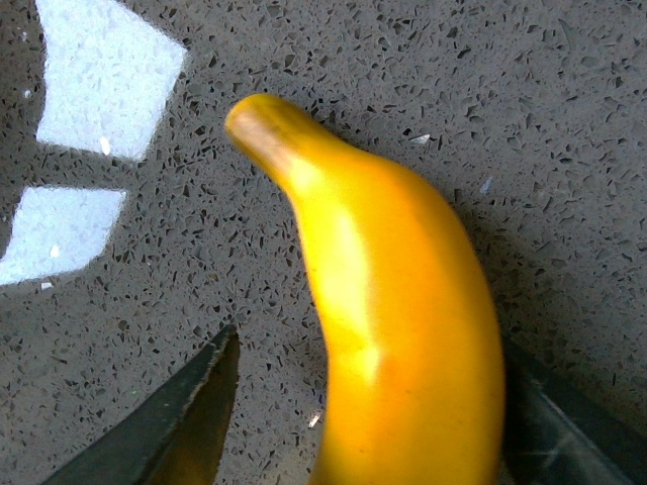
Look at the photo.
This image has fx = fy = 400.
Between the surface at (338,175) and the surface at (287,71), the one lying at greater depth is the surface at (287,71).
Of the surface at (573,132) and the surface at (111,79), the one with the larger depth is the surface at (111,79).
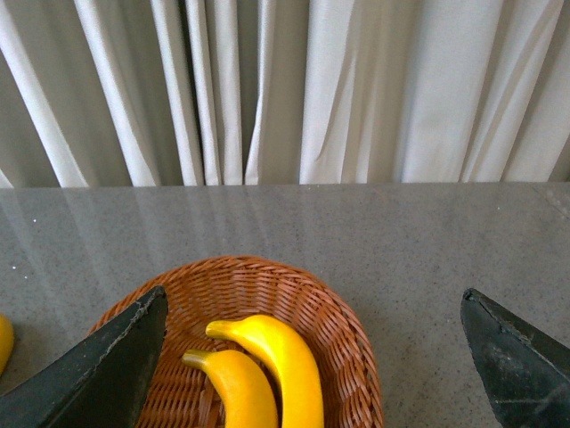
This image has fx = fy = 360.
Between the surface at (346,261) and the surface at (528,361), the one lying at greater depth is the surface at (346,261).
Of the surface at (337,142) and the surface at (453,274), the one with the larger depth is the surface at (337,142).
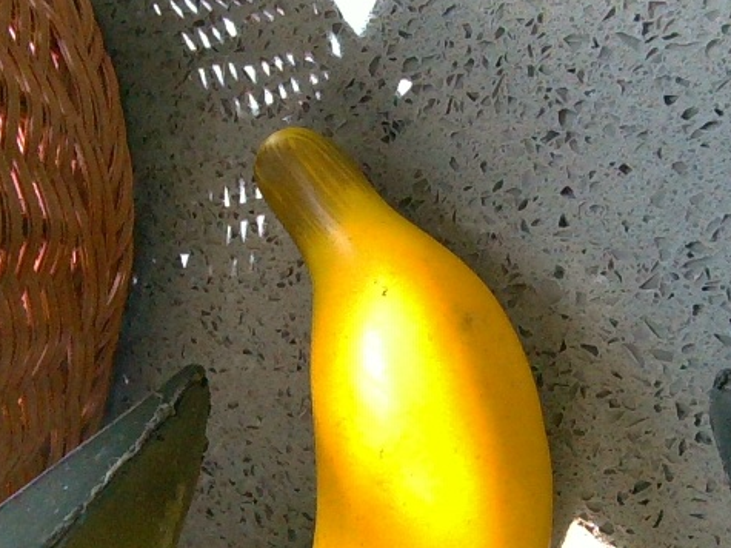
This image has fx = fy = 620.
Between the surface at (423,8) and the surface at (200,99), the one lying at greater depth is the surface at (200,99).
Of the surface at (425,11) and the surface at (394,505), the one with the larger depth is the surface at (425,11).
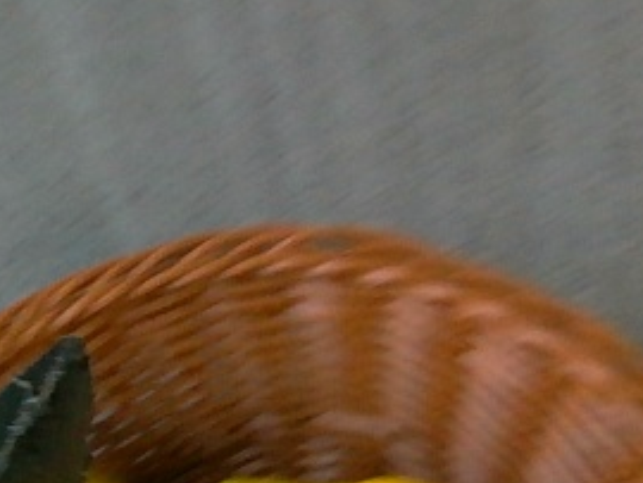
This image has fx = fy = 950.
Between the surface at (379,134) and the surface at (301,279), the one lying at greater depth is the surface at (379,134).
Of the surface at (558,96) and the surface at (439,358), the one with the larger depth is the surface at (558,96).
